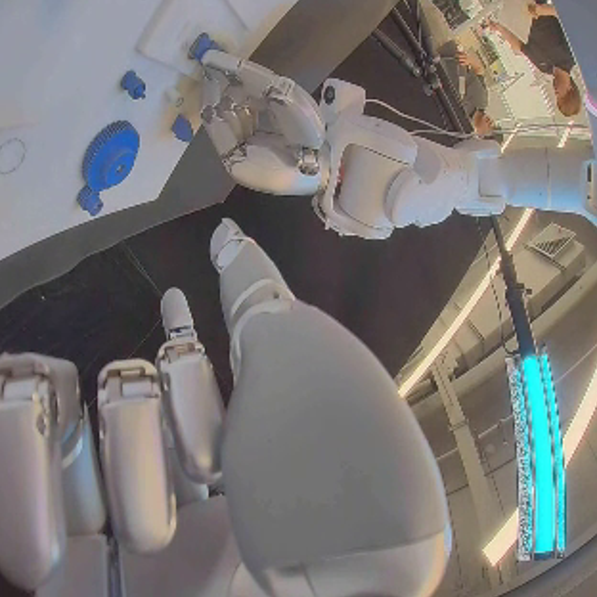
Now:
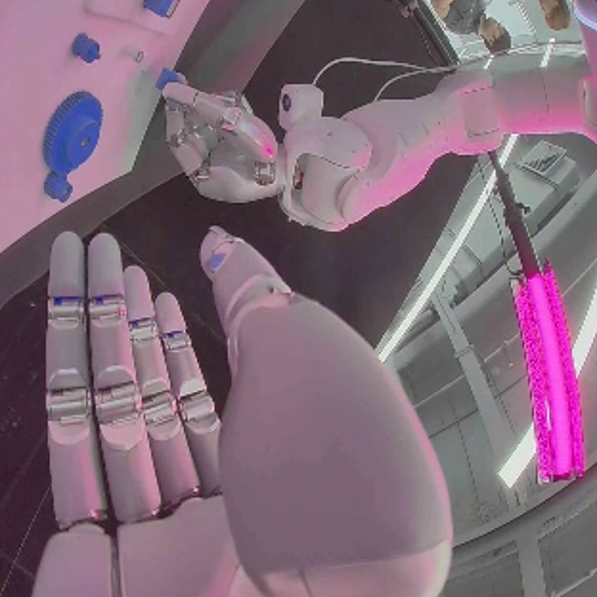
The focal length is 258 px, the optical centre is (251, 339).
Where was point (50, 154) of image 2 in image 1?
[88, 170]
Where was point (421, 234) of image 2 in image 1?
[426, 304]
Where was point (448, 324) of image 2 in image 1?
[446, 396]
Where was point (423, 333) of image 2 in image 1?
[420, 402]
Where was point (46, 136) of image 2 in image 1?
[87, 154]
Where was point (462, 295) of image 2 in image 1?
[461, 369]
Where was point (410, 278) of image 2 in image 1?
[410, 346]
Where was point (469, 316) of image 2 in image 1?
[467, 390]
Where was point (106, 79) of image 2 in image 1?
[146, 115]
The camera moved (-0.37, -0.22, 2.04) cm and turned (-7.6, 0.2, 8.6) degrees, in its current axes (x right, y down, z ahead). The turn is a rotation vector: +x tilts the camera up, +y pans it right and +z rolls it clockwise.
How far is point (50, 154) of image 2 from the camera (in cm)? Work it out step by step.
Match in image 1: (88, 170)
Lens distortion: too large to triangulate
Depth by eye ≈ 14.5 cm
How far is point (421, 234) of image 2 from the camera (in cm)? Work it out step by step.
Match in image 1: (426, 304)
Lens distortion: too large to triangulate
Depth by eye ≈ 107.3 cm
